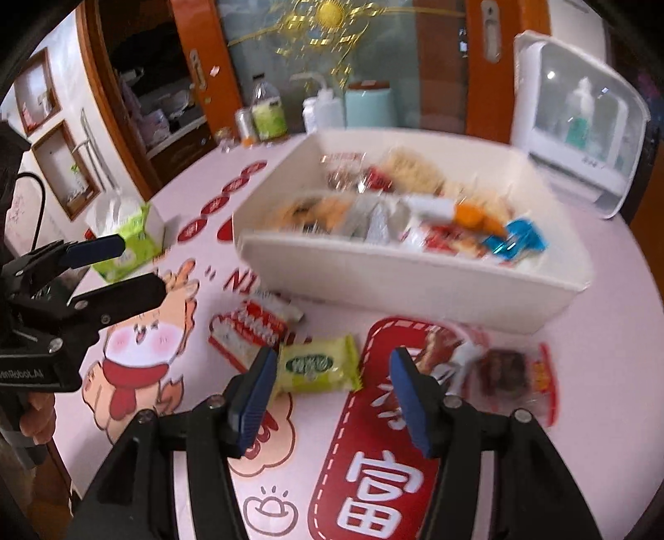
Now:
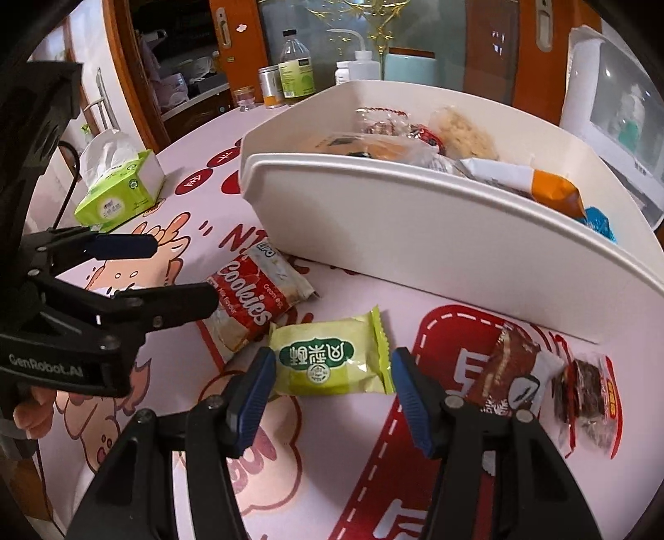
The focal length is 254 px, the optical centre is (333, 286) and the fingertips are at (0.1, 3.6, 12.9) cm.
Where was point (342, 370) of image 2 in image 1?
[326, 374]
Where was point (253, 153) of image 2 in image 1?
[242, 229]
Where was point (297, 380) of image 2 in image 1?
[296, 382]
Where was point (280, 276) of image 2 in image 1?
[278, 309]
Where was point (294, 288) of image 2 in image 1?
[289, 316]
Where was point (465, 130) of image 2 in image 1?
[407, 170]
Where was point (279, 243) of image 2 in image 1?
[269, 285]
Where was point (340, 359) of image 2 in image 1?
[325, 367]
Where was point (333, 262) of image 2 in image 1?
[310, 295]
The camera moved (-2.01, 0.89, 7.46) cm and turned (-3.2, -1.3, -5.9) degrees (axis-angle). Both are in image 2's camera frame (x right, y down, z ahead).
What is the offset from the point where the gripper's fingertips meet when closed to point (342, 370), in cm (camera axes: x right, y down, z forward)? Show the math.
Same point in image 1: (326, 374)
Lens distortion: too large to triangulate
Depth ~ 12.2 cm
Right of the camera ~ 0.5 cm
Down from the camera ~ 4.2 cm
Offset = (right, down, depth) - fingertips = (0.5, 4.2, 12.2) - (0.1, 3.6, 12.9) = (0.4, 0.6, -0.7) cm
Would closing now pinch that exact spot? yes
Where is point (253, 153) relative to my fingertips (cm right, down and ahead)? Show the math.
Same point in image 1: (242, 229)
Lens distortion: too large to triangulate
Depth ~ 14.5 cm
Right of the camera ~ -5.2 cm
Down from the camera ~ -8.7 cm
Offset = (right, down, depth) - fingertips = (-5.2, -8.7, 14.5) - (0.1, 3.6, 12.9) = (-5.3, -12.3, 1.6) cm
Would closing now pinch that exact spot? no
